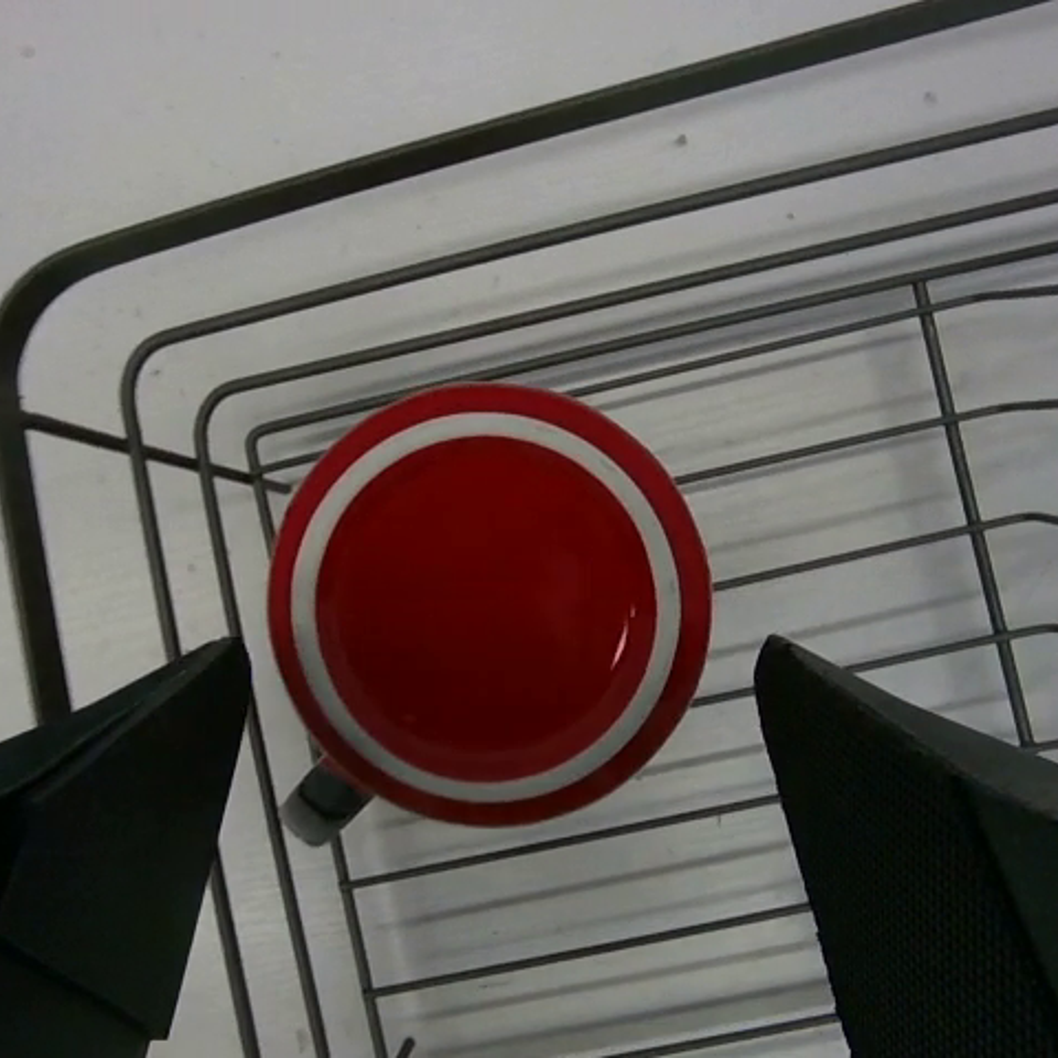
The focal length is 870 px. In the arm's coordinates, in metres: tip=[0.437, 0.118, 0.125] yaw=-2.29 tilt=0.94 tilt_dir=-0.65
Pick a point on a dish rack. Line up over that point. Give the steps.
Dish rack: at (691, 353)
Going straight down, the gripper lands at: (500, 644)
Offset right in the picture: about 0.047 m
Offset up in the picture: about 0.081 m
Picture right, in the arm's axes = (cos(yaw), sin(yaw)) = (cos(-2.29), sin(-2.29)) = (-0.659, -0.752)
Picture up, in the arm's axes = (-sin(yaw), cos(yaw)) = (0.752, -0.659)
Move = offset right * picture right + offset up * picture up = 0.047 * (-0.659, -0.752) + 0.081 * (0.752, -0.659) = (0.030, -0.089) m
Target = tip + move = (0.437, 0.118) + (0.030, -0.089) = (0.467, 0.029) m
Length of the move = sqrt(0.030^2 + (-0.089)^2) = 0.094 m
Lined up already (within 0.02 m)? 0.094 >= 0.02, so no
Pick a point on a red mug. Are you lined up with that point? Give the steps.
Red mug: at (490, 585)
Going straight down, the gripper lands at: (500, 644)
Offset right in the picture: about -0.001 m
Offset up in the picture: about 0.011 m
Picture right, in the arm's axes = (cos(yaw), sin(yaw)) = (cos(-2.29), sin(-2.29)) = (-0.659, -0.752)
Picture up, in the arm's axes = (-sin(yaw), cos(yaw)) = (0.752, -0.659)
Move = offset right * picture right + offset up * picture up = -0.001 * (-0.659, -0.752) + 0.011 * (0.752, -0.659) = (0.009, -0.006) m
Target = tip + move = (0.437, 0.118) + (0.009, -0.006) = (0.446, 0.112) m
Length of the move = sqrt(0.009^2 + (-0.006)^2) = 0.011 m
Lined up (within 0.02 m)? 0.011 < 0.02, so yes
